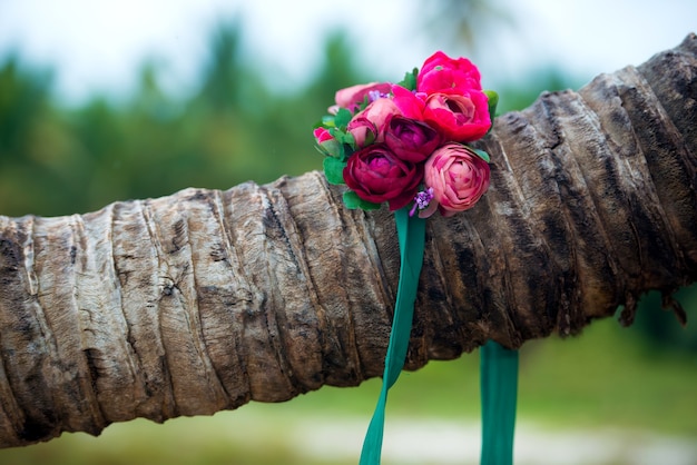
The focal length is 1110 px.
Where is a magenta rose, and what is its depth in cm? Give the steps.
Position in the image: (382, 176)
Opposite edges: (346, 164), (415, 188)
Apparent size = √((415 - 346)² + (188 - 164)²) = 73 px
True size ≈ 5.7 cm
Depth = focal length · true size / apparent size = 1110 · 5.7 / 73 = 86.7 cm
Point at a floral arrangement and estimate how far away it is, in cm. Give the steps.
Position in the image: (412, 140)
Opposite edges: (325, 167), (494, 109)
Apparent size = √((494 - 325)² + (167 - 109)²) = 179 px
True size ≈ 14.1 cm
Depth = focal length · true size / apparent size = 1110 · 14.1 / 179 = 87.4 cm
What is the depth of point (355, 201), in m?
0.858
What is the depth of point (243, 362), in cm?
85.5
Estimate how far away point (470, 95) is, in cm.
87.9
